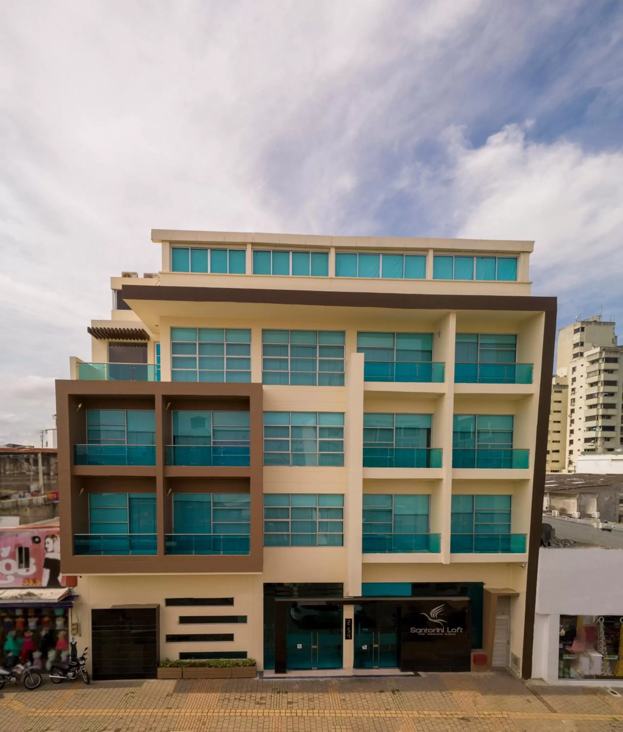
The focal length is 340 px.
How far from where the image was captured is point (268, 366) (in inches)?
528

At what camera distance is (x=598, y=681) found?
40.9 ft

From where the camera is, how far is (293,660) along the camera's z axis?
42.3 feet

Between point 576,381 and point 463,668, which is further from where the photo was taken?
point 576,381

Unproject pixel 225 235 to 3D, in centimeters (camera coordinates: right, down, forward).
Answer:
(-335, -509, 1340)

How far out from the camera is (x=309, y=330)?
13531mm

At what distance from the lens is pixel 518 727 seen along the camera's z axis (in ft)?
34.0

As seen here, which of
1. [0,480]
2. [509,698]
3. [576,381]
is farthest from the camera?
[576,381]

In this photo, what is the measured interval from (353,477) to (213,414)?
571 cm

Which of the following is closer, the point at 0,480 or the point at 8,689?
the point at 8,689

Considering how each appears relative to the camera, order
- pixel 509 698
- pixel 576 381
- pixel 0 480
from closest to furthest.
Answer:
pixel 509 698
pixel 0 480
pixel 576 381

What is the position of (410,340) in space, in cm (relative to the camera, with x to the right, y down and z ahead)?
(395, -104, 1377)

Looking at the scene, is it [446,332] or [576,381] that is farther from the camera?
[576,381]

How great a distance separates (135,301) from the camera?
469 inches

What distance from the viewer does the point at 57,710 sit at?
10.8 m

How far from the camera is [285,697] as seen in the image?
1144 centimetres

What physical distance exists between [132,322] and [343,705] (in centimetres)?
1682

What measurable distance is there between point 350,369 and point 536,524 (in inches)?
351

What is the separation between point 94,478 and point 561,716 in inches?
688

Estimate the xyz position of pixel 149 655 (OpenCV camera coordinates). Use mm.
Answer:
(-5826, 10401, 12391)

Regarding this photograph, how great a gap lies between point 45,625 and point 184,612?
5.00 meters

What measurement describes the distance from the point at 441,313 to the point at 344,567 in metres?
10.1

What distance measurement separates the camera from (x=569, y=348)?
229 ft
